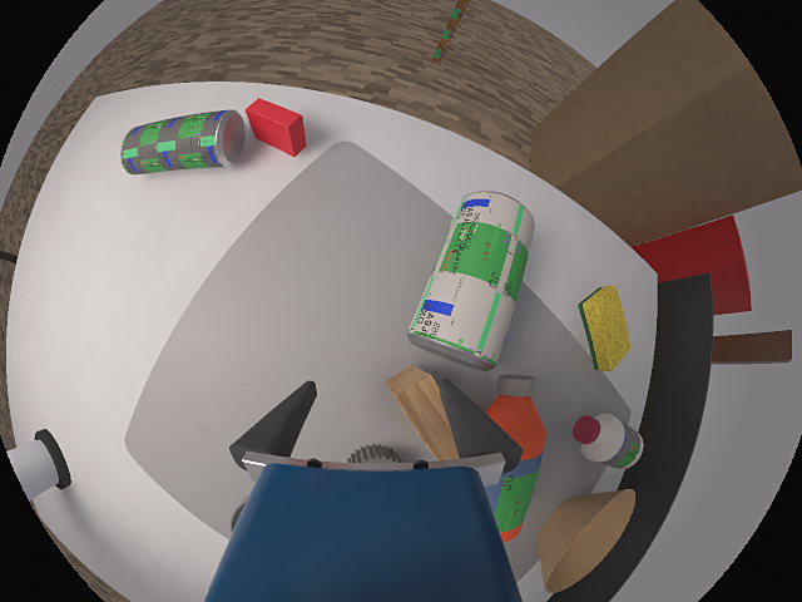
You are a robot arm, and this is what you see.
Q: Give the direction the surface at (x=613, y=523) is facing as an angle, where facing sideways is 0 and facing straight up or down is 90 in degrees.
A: 28
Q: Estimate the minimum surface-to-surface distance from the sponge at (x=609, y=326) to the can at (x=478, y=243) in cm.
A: 11.6
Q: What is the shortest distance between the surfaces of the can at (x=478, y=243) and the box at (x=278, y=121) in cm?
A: 14.7
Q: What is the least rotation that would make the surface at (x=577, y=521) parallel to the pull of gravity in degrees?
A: 27
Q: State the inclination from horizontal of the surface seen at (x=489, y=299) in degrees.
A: 3
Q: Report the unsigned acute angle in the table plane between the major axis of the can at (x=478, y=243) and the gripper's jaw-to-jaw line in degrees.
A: 65
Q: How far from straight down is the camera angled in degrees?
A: 14
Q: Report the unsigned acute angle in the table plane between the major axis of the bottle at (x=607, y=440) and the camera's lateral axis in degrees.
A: 29
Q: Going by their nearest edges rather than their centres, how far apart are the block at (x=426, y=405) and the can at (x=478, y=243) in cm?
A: 1.5
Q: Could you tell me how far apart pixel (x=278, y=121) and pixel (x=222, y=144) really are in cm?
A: 5.0
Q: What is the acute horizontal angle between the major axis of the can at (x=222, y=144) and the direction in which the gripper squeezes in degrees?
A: 6
